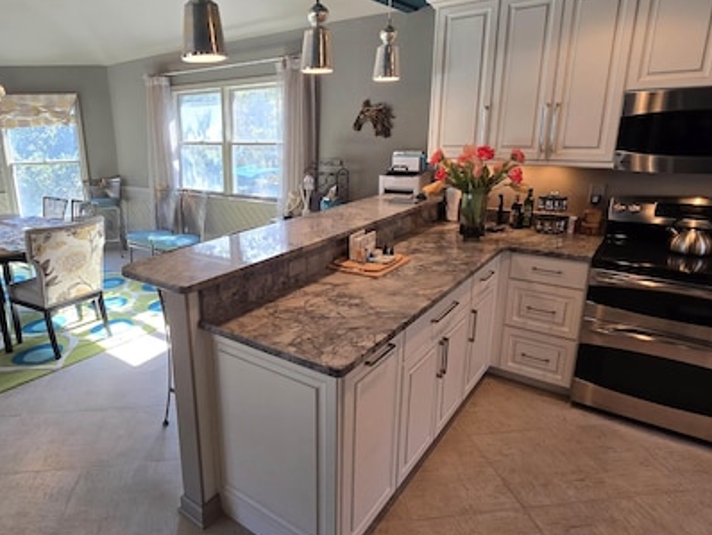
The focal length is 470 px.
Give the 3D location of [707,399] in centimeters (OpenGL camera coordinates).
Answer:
(167, -64, -264)

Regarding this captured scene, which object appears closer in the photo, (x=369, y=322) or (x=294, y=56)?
(x=369, y=322)

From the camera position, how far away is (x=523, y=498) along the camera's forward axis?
2.27m

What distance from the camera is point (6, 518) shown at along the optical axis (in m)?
1.84

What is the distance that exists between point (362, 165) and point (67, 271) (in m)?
2.57

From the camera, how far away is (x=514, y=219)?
3.33m

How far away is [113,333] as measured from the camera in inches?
140

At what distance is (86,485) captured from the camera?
206 cm

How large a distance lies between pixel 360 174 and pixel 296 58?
1.23m

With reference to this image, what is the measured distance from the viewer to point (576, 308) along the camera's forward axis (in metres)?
2.84

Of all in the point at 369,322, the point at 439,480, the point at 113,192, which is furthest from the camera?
the point at 113,192

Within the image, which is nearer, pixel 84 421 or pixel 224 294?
pixel 224 294

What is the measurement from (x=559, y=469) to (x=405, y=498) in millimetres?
795

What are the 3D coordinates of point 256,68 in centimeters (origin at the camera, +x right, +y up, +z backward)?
(-102, 199, -458)

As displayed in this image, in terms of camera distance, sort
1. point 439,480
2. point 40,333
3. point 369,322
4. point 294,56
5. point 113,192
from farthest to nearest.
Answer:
point 113,192 → point 294,56 → point 40,333 → point 439,480 → point 369,322

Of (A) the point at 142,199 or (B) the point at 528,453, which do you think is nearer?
(B) the point at 528,453

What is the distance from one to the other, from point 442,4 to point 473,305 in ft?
6.35

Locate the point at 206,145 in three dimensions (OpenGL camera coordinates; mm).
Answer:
(-1764, 1412, -5237)

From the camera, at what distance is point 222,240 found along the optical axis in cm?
213

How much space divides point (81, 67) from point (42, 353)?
4.20 m

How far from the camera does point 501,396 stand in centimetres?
306

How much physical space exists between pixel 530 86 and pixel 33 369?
12.2 feet

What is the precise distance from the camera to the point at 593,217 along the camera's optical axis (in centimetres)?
318
